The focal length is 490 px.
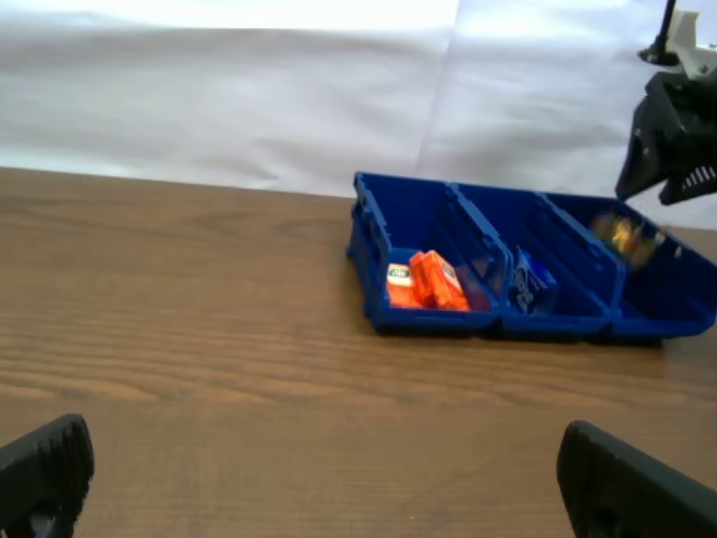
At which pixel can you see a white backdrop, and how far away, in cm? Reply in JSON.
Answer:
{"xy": [147, 75], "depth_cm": 51.2}

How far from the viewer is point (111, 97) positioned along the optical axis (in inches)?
20.44

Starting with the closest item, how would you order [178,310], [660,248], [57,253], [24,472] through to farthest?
[24,472] → [178,310] → [57,253] → [660,248]

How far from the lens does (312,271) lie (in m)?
0.466

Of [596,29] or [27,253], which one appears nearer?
[27,253]

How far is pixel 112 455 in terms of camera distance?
0.856ft

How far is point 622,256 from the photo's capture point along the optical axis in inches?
20.52

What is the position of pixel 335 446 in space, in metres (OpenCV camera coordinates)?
(-0.015, 0.109, 0.297)

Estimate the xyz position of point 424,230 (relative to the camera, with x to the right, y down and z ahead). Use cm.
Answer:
(6.8, -4.0, 51.4)

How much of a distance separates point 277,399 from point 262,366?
3.3 centimetres

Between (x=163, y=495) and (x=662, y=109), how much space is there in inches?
16.14

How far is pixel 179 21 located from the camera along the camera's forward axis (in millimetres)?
490

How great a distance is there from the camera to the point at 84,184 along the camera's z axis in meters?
0.534

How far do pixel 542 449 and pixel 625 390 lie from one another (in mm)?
113

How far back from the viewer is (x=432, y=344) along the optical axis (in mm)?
401

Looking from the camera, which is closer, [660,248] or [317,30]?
[660,248]

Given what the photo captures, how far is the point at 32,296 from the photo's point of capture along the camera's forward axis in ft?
1.175

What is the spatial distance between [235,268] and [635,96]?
0.525 m
